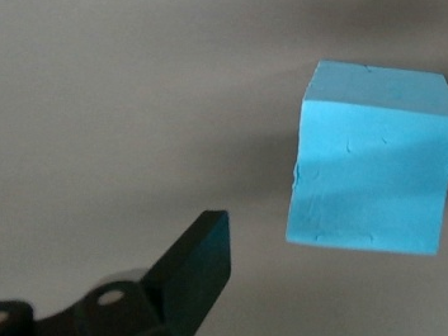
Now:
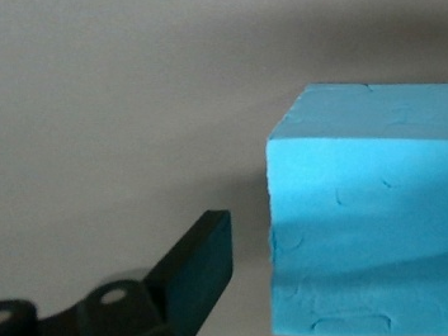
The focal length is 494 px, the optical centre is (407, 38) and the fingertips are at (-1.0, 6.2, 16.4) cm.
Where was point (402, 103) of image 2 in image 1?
[395, 83]
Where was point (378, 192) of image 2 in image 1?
[377, 146]
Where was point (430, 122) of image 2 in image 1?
[418, 100]
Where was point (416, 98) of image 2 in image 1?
[405, 81]
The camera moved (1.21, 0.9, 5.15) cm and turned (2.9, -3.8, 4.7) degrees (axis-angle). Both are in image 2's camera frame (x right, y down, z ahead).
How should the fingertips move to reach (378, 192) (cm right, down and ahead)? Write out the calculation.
In image 1: (377, 146)
Lens distortion: small
Without the rotation = (377, 146) rotated by (-2.9, 3.8, -4.7) degrees = (420, 173)
Shift in x = 420 - 378 = 42 px
Pixels from centre = 420 - 407 = 13 px
Depth = (focal length · move right - pixels from centre · move ahead) / shift = (494 · 1.21 - 13 · 5.15) / 42 = (597.74 - 66.95) / 42 = 530.79 / 42 = 12.6 cm
Right of the camera = (x - centre x) · depth / focal length = (378 - 407) · 12.6 / 494 = -0.7 cm
Down from the camera = (y - centre y) · depth / focal length = (192 - 38) · 12.6 / 494 = 3.9 cm
Offset = (right, down, depth) - fingertips = (-0.7, 3.9, 12.6) - (-1.0, 6.2, 16.4) = (0.3, -2.3, -3.8) cm
Would the fingertips close on that exact spot? no
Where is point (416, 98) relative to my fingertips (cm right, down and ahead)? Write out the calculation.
In image 1: (405, 81)
Lens distortion: small
Without the rotation = (405, 81) rotated by (-2.9, 3.8, -4.7) degrees = (442, 105)
Shift in x = 442 - 416 = 26 px
Pixels from centre = 442 - 407 = 35 px
Depth = (focal length · move right - pixels from centre · move ahead) / shift = (494 · 1.21 - 35 · 5.15) / 26 = (597.74 - 180.25) / 26 = 417.49 / 26 = 16.1 cm
Right of the camera = (x - centre x) · depth / focal length = (416 - 407) · 16.1 / 494 = 0.3 cm
Down from the camera = (y - centre y) · depth / focal length = (98 - 38) · 16.1 / 494 = 2.0 cm
Offset = (right, down, depth) - fingertips = (0.3, 2.0, 16.1) - (-1.0, 6.2, 16.4) = (1.3, -4.2, -0.3) cm
Would the fingertips close on that exact spot? no
